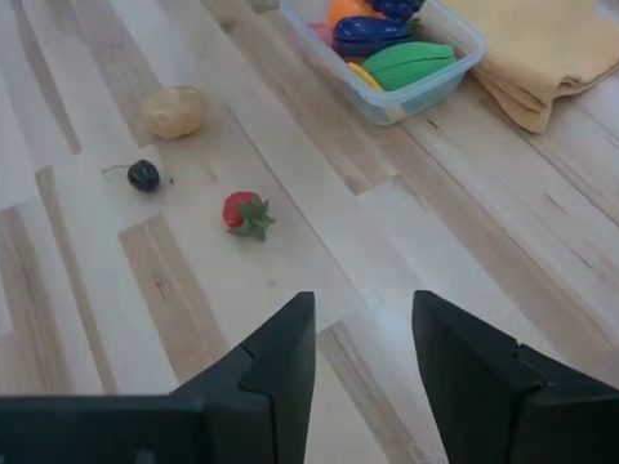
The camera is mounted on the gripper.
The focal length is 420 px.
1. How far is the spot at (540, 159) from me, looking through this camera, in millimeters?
approximately 349 mm
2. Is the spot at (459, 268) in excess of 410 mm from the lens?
nope
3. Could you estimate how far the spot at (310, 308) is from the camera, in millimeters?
approximately 93 mm
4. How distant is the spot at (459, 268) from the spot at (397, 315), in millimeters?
approximately 60 mm
